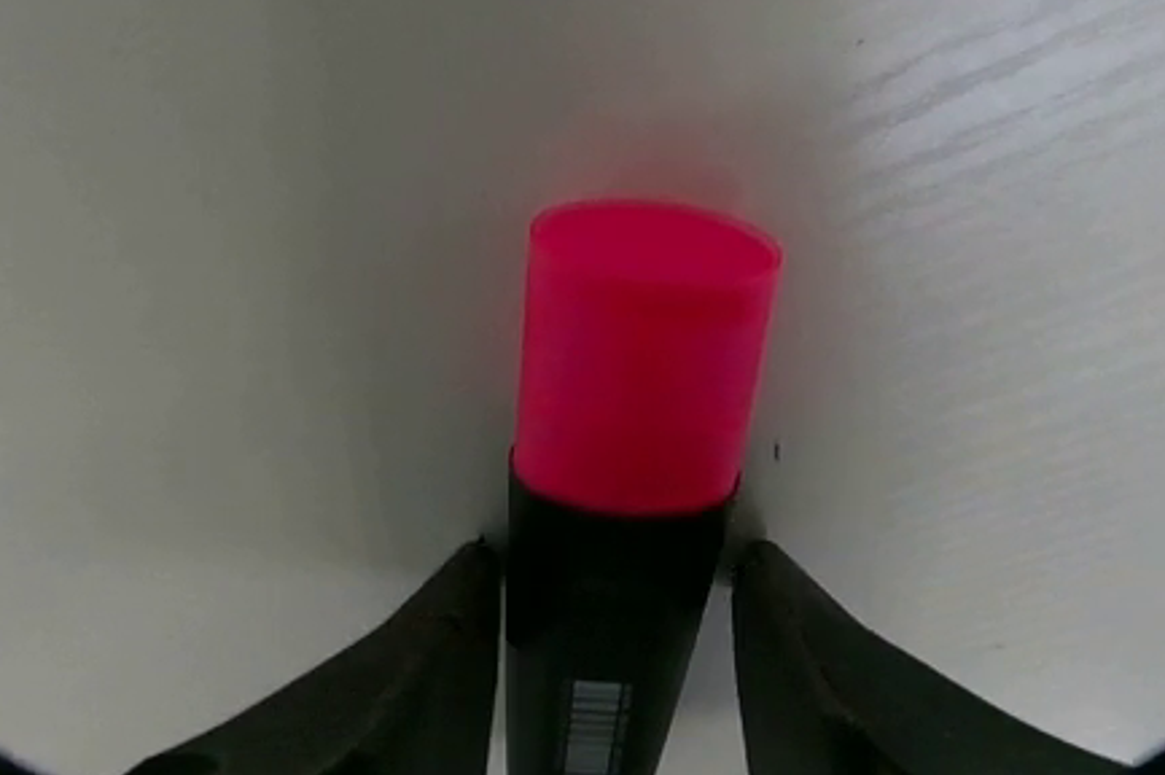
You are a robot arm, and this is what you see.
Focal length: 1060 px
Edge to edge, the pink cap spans 0.026 m.
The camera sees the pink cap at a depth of 0.103 m.
